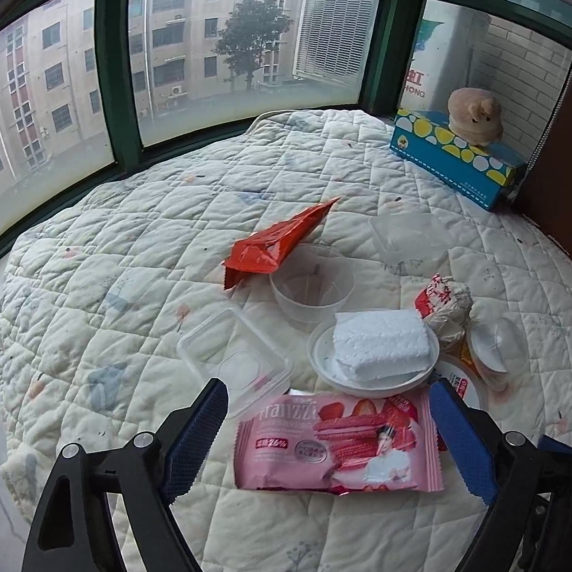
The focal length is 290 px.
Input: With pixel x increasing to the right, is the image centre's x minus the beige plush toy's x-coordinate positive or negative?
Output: negative
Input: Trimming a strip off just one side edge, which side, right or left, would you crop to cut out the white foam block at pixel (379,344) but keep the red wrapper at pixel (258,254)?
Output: right
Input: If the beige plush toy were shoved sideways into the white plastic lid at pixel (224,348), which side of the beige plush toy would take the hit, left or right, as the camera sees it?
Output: left
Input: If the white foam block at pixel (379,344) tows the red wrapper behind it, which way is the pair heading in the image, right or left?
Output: right
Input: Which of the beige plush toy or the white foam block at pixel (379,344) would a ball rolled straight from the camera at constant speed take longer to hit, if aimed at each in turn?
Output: the beige plush toy
